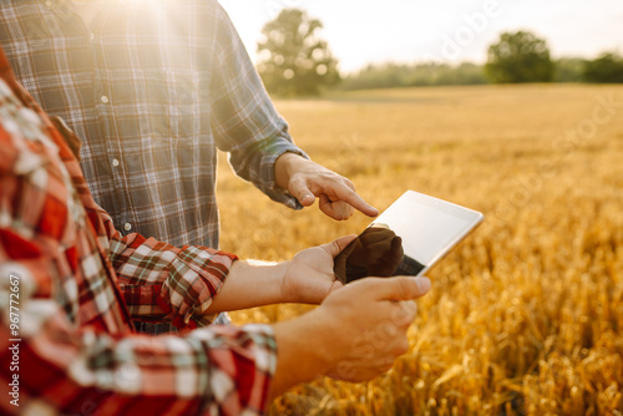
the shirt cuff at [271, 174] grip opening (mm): 114
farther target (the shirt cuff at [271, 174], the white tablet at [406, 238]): shirt cuff
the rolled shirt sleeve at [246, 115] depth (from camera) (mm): 1023
